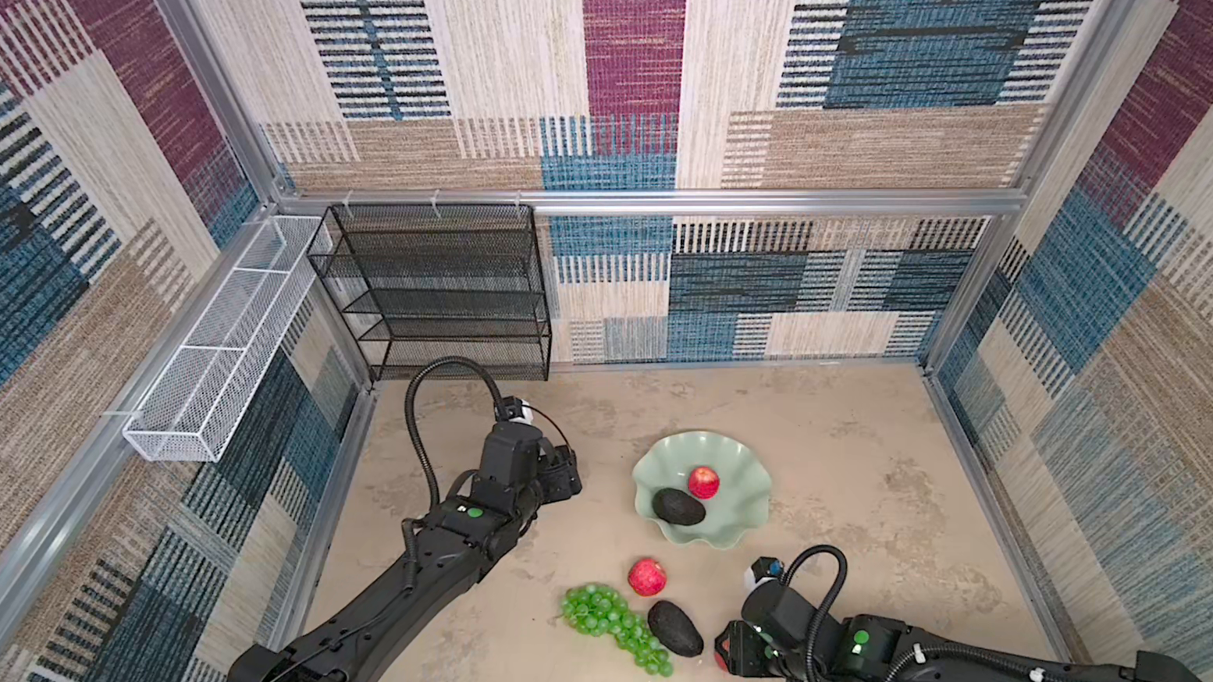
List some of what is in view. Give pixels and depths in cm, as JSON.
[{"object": "black wire mesh shelf", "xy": [425, 291], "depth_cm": 112.1}, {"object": "white wire mesh basket", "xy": [189, 413], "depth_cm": 71.3}]
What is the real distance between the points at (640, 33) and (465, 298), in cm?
55.7
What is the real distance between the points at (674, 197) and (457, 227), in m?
0.375
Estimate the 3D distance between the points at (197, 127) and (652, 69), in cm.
62.4
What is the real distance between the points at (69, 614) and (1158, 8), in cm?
141.7
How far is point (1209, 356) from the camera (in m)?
0.670
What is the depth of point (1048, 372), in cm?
93.9
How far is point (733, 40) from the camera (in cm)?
79.6
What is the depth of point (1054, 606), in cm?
93.8
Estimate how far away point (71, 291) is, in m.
0.611
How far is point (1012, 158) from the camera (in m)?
0.943
